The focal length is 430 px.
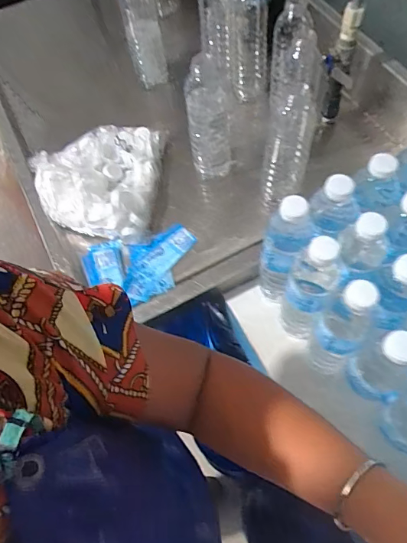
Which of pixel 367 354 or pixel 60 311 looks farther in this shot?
pixel 367 354

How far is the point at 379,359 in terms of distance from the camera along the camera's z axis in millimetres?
475

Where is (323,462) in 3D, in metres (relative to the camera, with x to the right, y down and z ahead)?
(0.085, 0.135, 0.304)

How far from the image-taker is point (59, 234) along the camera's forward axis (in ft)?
2.32

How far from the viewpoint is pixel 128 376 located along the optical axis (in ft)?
0.99

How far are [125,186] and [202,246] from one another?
15.4 cm

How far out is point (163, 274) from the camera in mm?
649

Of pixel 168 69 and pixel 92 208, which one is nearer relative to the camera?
pixel 92 208

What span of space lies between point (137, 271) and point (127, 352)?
35.7 cm

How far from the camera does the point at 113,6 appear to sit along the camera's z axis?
2.806 feet

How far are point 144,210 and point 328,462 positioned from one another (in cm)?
47.7

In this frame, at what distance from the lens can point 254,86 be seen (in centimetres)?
78.1

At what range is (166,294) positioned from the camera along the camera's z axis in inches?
24.52

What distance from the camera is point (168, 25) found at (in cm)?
91.7

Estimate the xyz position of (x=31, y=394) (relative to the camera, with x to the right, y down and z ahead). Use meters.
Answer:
(-0.094, 0.067, 0.235)

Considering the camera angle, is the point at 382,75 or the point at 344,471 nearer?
the point at 344,471

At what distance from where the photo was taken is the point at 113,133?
73.0 centimetres

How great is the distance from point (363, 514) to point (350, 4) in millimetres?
621

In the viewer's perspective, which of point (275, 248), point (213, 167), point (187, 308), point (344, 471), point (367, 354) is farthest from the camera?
point (213, 167)

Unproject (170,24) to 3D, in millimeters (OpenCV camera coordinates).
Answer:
(-71, -525, 915)

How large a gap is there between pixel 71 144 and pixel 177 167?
0.18m

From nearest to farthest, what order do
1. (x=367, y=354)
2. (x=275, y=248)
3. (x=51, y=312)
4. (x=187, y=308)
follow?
(x=51, y=312) < (x=367, y=354) < (x=275, y=248) < (x=187, y=308)

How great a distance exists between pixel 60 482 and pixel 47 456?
0.67 inches
